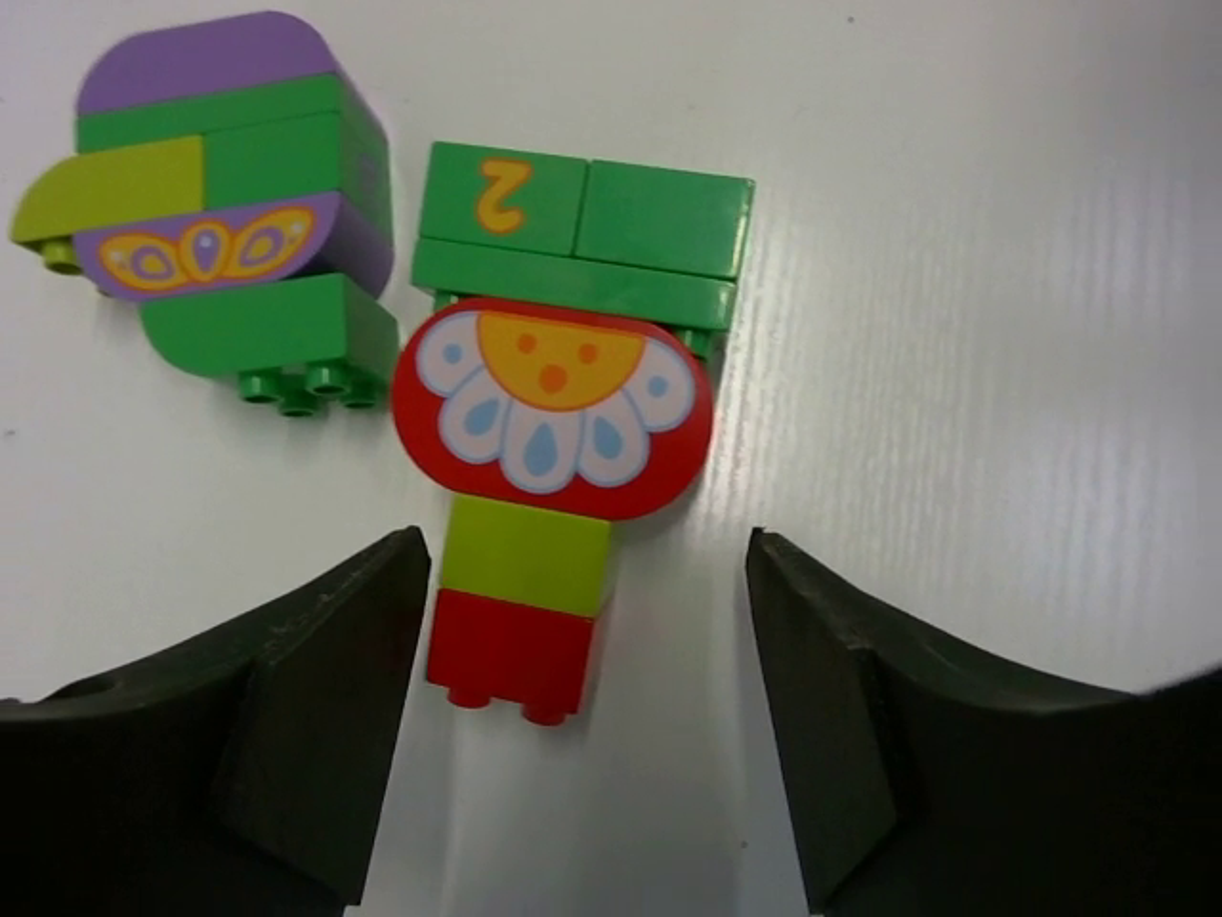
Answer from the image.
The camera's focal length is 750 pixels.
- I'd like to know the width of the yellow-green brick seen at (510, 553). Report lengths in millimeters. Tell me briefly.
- Roughly 18 millimetres.
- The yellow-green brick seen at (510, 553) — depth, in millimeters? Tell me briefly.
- I'd say 143 millimetres.
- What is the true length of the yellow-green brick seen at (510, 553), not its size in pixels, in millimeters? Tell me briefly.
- I'd put the yellow-green brick seen at (510, 553) at 33 millimetres.
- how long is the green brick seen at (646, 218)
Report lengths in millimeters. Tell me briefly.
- About 31 millimetres.
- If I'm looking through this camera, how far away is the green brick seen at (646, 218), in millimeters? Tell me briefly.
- It's roughly 141 millimetres from the lens.
